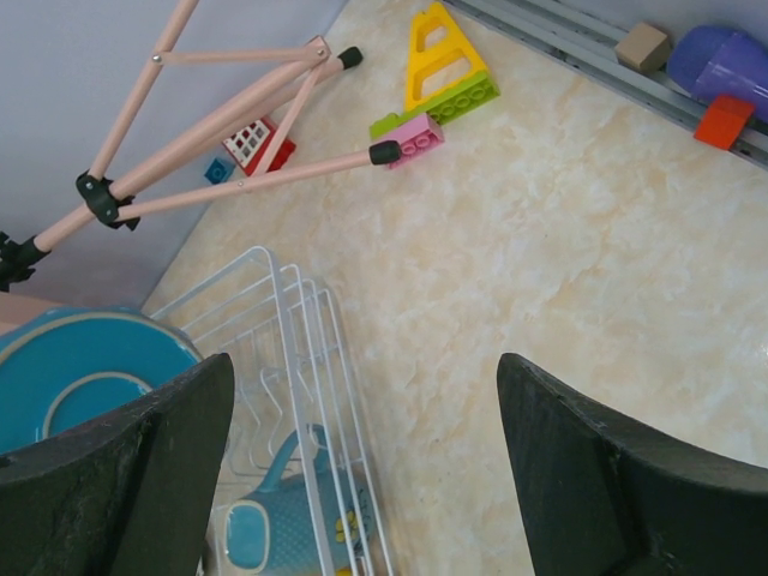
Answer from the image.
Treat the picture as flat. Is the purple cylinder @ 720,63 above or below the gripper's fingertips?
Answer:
Above
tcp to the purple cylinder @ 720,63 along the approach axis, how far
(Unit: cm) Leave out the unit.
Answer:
27.5
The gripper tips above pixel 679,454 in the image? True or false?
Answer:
True
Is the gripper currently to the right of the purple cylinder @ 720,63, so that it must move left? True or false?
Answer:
False
